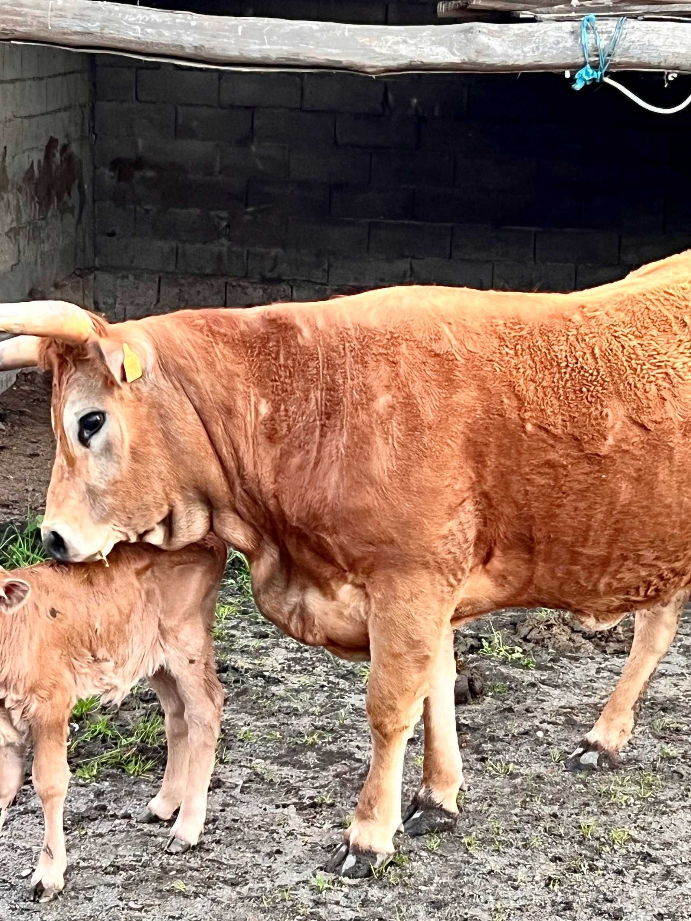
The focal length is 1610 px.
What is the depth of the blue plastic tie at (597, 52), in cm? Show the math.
Edges: (593, 13), (577, 91)
Real size ≈ 34.8 cm
Size in the image = √((593 - 577)² + (91 - 13)²) = 80 px
Depth = focal length · real size / size in the image = 1610 · 34.8 / 80 = 700.3 cm
